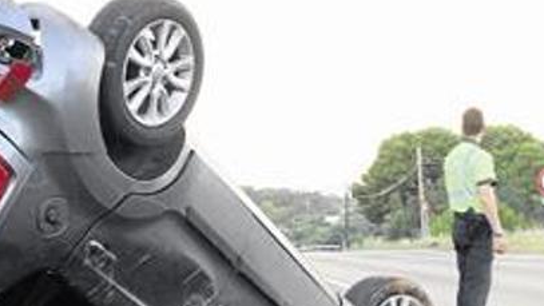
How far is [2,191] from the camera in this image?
3.47 meters

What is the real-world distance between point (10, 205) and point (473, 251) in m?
5.28

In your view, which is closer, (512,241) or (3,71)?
(3,71)

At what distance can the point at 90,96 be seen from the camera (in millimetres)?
3643

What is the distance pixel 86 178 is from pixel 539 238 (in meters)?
49.0

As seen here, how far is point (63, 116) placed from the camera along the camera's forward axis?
358 centimetres

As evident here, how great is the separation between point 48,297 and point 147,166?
1.75ft

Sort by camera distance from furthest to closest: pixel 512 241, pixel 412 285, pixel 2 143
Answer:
pixel 512 241
pixel 412 285
pixel 2 143

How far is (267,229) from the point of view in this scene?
4518mm

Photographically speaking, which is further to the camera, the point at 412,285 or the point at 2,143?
the point at 412,285

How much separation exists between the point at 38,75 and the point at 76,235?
516mm

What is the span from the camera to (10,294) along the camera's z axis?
145 inches

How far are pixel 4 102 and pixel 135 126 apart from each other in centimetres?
45

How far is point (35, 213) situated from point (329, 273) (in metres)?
20.2

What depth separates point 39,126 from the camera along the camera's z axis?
3.55 meters

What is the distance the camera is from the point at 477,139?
8.98 metres

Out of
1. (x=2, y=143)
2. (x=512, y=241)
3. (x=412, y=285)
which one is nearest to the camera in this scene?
(x=2, y=143)

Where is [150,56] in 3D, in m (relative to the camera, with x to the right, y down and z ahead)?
(-0.40, -0.31, 3.88)

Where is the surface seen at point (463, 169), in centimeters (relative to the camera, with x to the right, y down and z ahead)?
(134, 12, 850)

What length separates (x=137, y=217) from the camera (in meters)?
3.86

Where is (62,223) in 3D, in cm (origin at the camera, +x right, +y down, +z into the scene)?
(-64, 22, 363)

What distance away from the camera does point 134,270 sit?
390 centimetres
